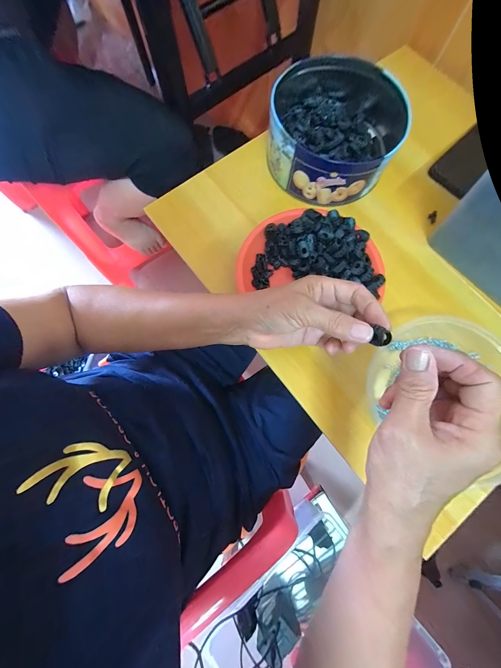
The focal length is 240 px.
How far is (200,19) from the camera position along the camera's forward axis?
421 millimetres

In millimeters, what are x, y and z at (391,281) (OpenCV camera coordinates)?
(216, -80, 368)

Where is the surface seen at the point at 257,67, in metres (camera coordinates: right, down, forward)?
(0.015, -0.552, 0.497)

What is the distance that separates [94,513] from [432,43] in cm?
82.7

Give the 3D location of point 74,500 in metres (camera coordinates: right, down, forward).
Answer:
(-0.127, 0.120, 0.173)

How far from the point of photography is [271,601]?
512 mm

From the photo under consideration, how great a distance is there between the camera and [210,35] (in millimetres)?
447

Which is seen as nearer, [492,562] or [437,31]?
[437,31]

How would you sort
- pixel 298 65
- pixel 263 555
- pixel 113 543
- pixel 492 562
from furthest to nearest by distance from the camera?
1. pixel 492 562
2. pixel 298 65
3. pixel 263 555
4. pixel 113 543

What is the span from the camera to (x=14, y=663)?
5.06 inches

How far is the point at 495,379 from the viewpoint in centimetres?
15.5

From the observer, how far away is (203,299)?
0.260 metres

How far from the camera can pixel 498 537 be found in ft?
2.611

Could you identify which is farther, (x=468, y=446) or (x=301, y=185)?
(x=301, y=185)

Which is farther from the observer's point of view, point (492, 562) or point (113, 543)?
point (492, 562)

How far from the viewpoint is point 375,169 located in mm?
322

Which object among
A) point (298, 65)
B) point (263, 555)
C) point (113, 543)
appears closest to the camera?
point (113, 543)

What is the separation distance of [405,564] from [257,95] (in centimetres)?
123.9

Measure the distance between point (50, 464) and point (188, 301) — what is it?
17.5 cm

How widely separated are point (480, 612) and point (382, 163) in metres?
1.263

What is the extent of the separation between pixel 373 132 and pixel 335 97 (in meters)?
0.085

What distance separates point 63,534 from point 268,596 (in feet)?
1.928

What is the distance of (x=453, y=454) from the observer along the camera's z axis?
0.150 meters
